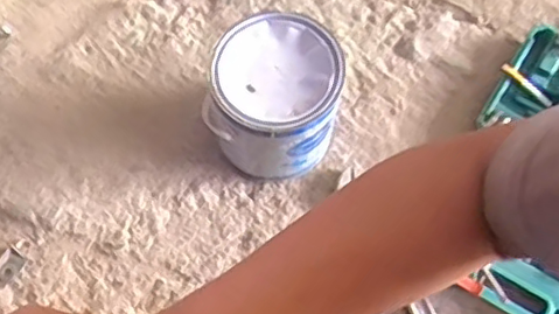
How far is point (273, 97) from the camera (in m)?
0.783
